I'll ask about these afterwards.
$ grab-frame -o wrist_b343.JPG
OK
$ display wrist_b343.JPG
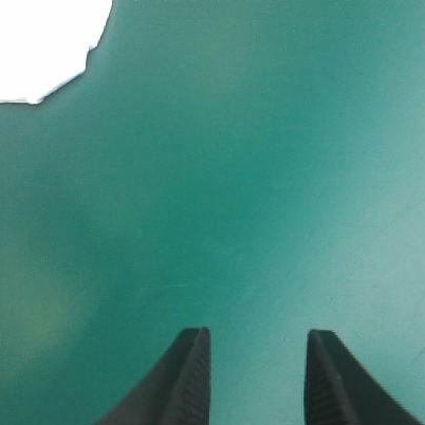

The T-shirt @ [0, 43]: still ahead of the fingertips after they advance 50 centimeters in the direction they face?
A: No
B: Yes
A
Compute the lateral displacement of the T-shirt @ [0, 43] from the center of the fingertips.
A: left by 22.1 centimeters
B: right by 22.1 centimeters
A
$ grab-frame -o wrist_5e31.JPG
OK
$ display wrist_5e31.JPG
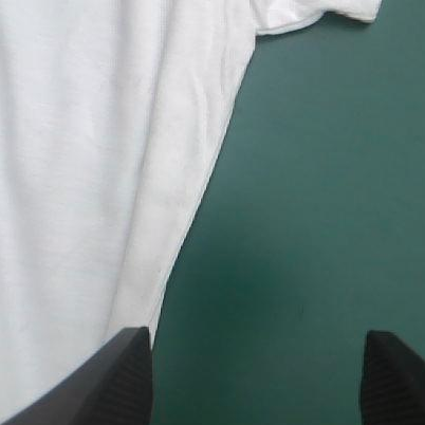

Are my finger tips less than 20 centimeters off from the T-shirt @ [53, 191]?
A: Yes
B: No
A
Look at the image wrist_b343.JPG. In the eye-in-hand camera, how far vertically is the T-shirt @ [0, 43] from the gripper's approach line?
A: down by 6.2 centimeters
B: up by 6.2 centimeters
B
